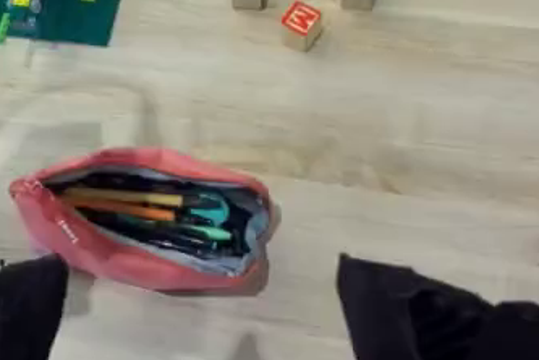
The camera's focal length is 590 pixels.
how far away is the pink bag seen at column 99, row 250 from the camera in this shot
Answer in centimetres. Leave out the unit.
47
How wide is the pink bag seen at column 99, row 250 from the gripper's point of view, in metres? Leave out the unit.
0.11
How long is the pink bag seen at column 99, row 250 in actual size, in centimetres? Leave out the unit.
22
